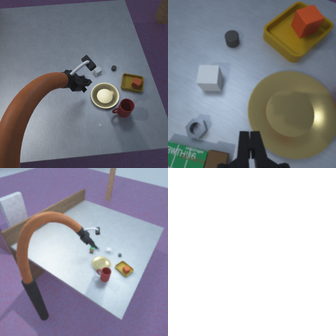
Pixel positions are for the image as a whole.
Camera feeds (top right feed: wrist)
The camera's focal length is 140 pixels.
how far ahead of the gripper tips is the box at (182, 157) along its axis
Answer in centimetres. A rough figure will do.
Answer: 5 centimetres.
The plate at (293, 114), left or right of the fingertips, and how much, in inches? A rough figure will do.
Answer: 3 inches right.
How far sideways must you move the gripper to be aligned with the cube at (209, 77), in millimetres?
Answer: 64 millimetres left.
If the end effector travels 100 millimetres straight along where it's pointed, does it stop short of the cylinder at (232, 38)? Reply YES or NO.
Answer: YES.
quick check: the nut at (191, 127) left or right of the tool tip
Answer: Left.
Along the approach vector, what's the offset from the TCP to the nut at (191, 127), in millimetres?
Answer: 92 millimetres.
